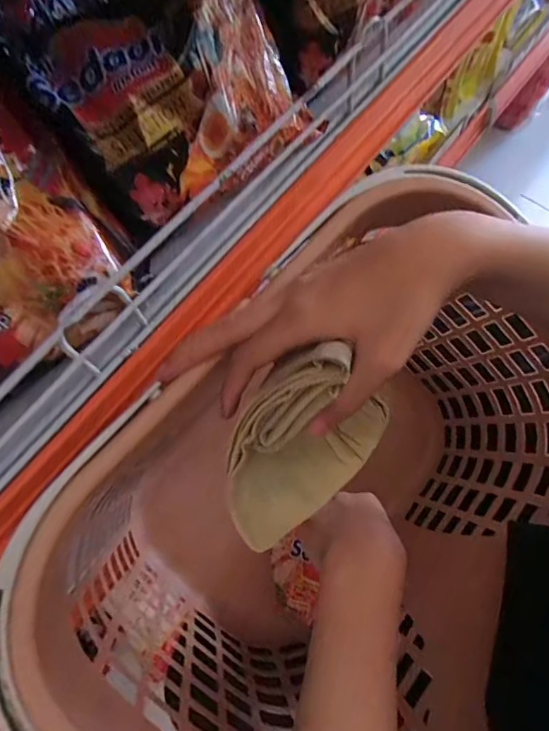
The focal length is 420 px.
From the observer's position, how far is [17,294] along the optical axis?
0.20 metres

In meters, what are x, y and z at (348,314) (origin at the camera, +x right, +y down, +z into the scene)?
(0.036, -0.024, 0.201)

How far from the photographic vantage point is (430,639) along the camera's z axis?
321 millimetres

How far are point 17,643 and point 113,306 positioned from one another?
15.9cm

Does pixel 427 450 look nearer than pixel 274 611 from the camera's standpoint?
No

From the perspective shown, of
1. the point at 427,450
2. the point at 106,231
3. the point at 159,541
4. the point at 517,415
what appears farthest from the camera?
the point at 427,450

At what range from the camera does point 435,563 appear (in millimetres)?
375

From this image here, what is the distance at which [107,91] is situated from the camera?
202 mm

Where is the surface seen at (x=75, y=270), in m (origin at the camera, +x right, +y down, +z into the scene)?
(-0.091, -0.043, 0.203)

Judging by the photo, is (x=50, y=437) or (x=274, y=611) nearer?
(x=50, y=437)

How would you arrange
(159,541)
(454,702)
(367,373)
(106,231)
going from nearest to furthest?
(367,373)
(106,231)
(454,702)
(159,541)

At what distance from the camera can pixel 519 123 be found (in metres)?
1.11

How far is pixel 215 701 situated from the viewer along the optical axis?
29.7cm

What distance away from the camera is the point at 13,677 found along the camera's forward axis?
18.7cm

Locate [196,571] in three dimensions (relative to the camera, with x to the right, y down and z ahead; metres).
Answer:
(-0.080, 0.217, 0.442)

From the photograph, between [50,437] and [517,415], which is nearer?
[50,437]

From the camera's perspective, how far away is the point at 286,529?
0.25 m

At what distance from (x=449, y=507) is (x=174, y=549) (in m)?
0.28

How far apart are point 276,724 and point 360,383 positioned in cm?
29.1

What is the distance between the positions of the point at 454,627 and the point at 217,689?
0.19 metres

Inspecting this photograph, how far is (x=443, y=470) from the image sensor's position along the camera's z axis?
471mm

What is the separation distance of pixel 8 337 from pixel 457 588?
0.36m

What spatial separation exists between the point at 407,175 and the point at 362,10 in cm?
9.6
